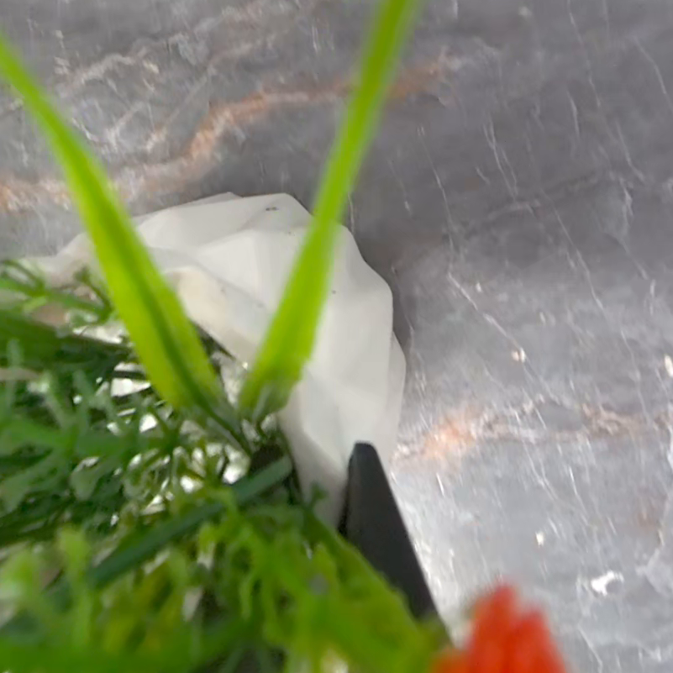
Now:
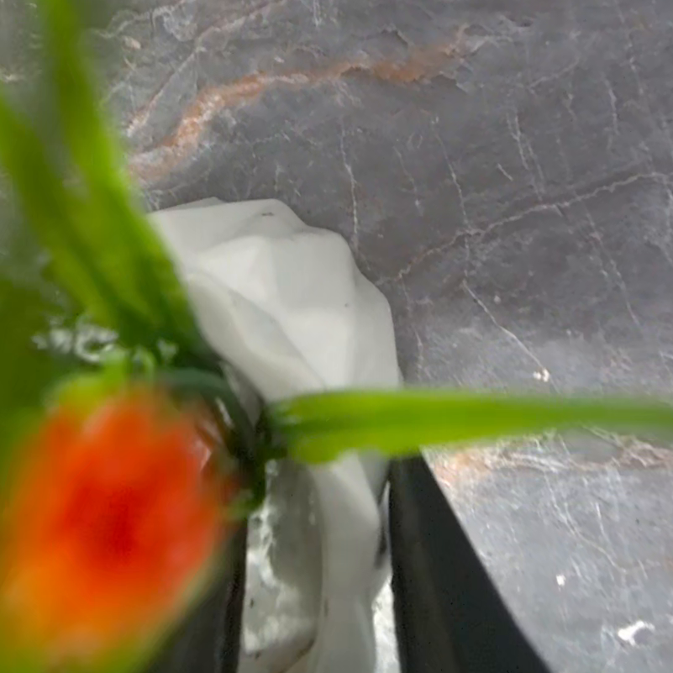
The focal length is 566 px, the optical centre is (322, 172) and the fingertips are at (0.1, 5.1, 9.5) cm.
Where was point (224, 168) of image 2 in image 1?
[234, 177]
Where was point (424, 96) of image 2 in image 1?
[411, 110]
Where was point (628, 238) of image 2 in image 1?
[591, 231]
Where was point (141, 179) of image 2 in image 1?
[160, 188]
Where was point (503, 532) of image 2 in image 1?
[488, 497]
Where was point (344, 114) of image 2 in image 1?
[341, 128]
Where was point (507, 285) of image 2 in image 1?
[487, 275]
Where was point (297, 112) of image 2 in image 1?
[299, 126]
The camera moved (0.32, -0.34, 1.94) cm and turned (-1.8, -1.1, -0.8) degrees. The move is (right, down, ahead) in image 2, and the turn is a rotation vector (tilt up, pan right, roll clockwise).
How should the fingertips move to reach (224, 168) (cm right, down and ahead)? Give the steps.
In image 1: (234, 177)
Lens distortion: small
Corrected for the turn = (234, 177) rotated by (1.8, 1.1, 0.8) degrees = (245, 158)
Disparity in x = 245 - 224 = 21 px
Pixels from centre = 245 - 322 = -77 px
Depth = (focal length * move right - pixels from centre * move ahead) / disparity = (566 * 0.32 - (-77) * 1.94) / 21 = (181.12 - (-149.38)) / 21 = 330.5 / 21 = 15.7 cm
Right of the camera = (x - centre x) * depth / focal length = (224 - 322) * 15.7 / 566 = -2.7 cm
Down from the camera = (y - centre y) * depth / focal length = (168 - 172) * 15.7 / 566 = -0.1 cm
From the fingertips = (right, down, depth) - fingertips = (-2.7, -0.1, 15.7) - (0.1, 5.1, 9.5) = (-2.8, -5.2, 6.2) cm
Would closing now pinch that exact spot? no
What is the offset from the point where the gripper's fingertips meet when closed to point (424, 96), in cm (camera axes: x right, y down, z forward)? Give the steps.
In image 1: (411, 110)
Lens distortion: small
Corrected for the turn = (411, 110) rotated by (1.8, 1.1, 0.8) degrees = (424, 93)
Disparity in y = 93 - 96 = -3 px, too small to triangulate
Depth by eye: about 15.1 cm
Right of the camera = (x - centre x) * depth / focal length = (424 - 322) * 15.1 / 566 = 2.7 cm
Down from the camera = (y - centre y) * depth / focal length = (96 - 172) * 15.1 / 566 = -2.0 cm
From the fingertips = (right, down, depth) - fingertips = (2.7, -2.0, 15.1) - (0.1, 5.1, 9.5) = (2.6, -7.1, 5.6) cm
Would closing now pinch that exact spot? no
